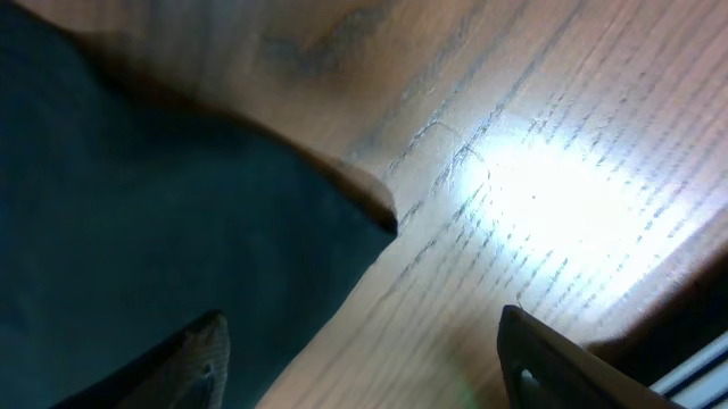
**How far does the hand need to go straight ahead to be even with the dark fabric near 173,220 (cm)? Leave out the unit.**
6.7

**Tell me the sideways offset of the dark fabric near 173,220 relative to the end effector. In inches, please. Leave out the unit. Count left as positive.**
3.2

